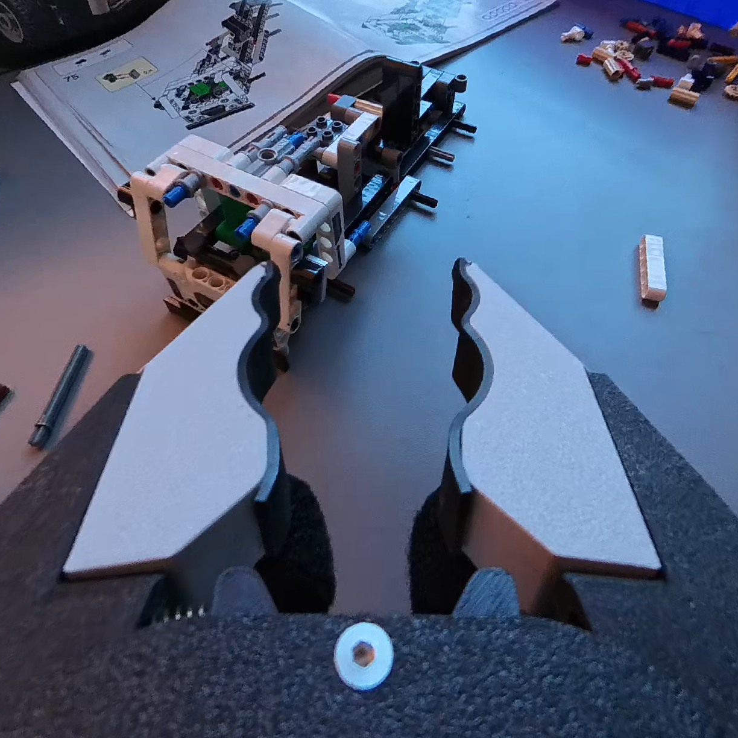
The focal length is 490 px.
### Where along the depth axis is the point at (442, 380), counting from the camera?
~198 mm

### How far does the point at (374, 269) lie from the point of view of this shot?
~228 mm

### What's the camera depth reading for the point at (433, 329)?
~211 mm

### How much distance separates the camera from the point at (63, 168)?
~266 mm

